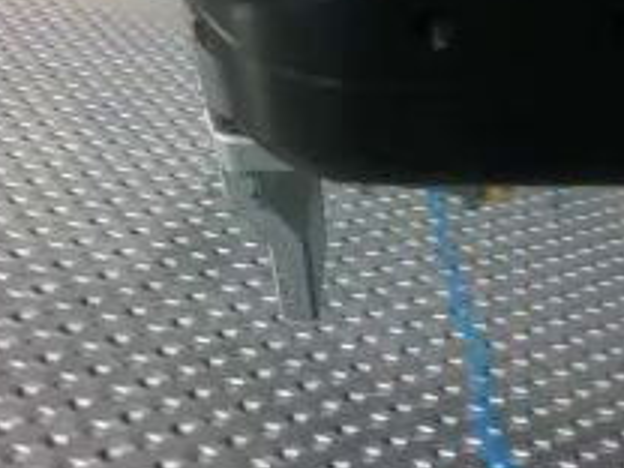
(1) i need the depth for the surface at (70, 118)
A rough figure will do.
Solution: Approx. 55 cm.
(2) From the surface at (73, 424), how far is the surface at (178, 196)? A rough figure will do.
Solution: Approx. 17 cm.
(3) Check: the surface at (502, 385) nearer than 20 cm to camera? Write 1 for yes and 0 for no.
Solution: 0
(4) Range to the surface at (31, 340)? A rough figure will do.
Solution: Approx. 39 cm.
